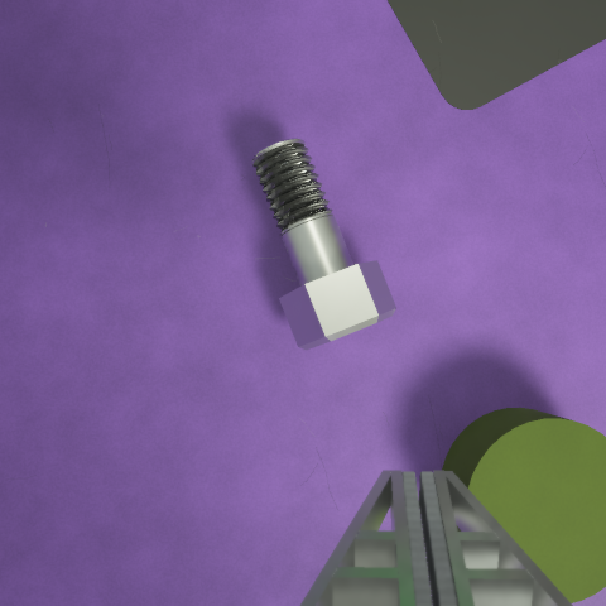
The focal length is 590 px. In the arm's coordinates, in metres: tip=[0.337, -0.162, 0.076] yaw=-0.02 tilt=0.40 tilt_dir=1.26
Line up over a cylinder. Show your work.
Cylinder: at (553, 494)
Going straight down, the gripper lands at: (358, 417)
Error right in the picture ≈ 0.058 m
Error up in the picture ≈ -0.020 m
Picture right, in the arm's axes = (cos(yaw), sin(yaw)) = (cos(-0.02), sin(-0.02)) = (1.000, -0.020)
Picture up, in the arm's axes = (-sin(yaw), cos(yaw)) = (0.020, 1.000)
Move = error right × picture right + error up × picture up = 0.058 × (1.000, -0.020) + (-0.020) × (0.020, 1.000) = (0.058, -0.021) m
Target = tip + move = (0.337, -0.162) + (0.058, -0.021) = (0.395, -0.183) m
Distance to move = √(0.058² + (-0.021)²) = 0.062 m
Lined up to begin with (within 0.02 m)? 0.062 ≥ 0.02, so no
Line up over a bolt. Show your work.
Bolt: at (317, 253)
Going straight down, the gripper lands at: (358, 417)
Error right in the picture ≈ -0.017 m
Error up in the picture ≈ 0.056 m
Picture right, in the arm's axes = (cos(yaw), sin(yaw)) = (cos(-0.02), sin(-0.02)) = (1.000, -0.020)
Picture up, in the arm's axes = (-sin(yaw), cos(yaw)) = (0.020, 1.000)
Move = error right × picture right + error up × picture up = -0.017 × (1.000, -0.020) + 0.056 × (0.020, 1.000) = (-0.016, 0.056) m
Target = tip + move = (0.337, -0.162) + (-0.016, 0.056) = (0.321, -0.106) m
Distance to move = √((-0.016)² + 0.056²) = 0.058 m
Lined up to begin with (within 0.02 m)? 0.058 ≥ 0.02, so no
